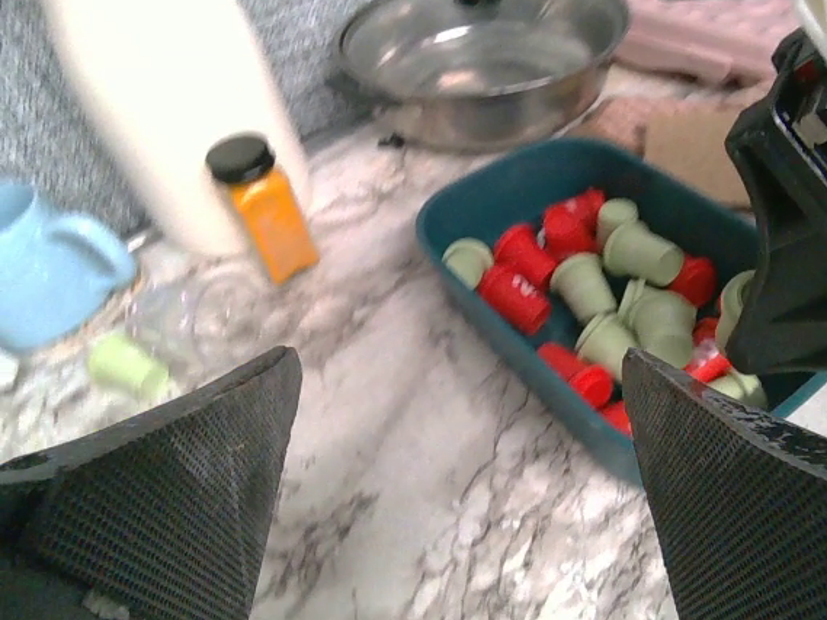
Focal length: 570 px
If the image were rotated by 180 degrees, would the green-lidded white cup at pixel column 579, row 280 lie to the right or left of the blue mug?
left
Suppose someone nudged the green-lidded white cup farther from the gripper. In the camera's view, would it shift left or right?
right
